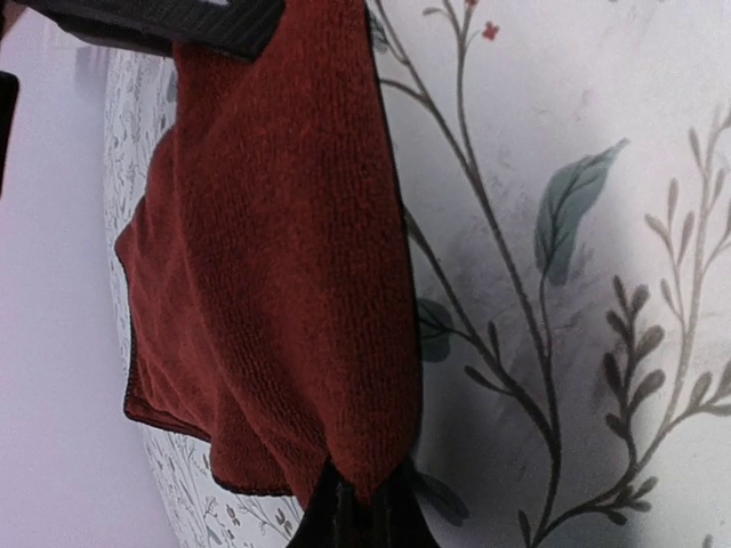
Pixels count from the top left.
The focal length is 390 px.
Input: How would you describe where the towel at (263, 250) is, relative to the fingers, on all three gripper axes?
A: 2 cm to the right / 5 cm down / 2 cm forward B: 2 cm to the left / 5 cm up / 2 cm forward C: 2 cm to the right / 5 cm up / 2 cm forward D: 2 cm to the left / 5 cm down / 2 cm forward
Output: B
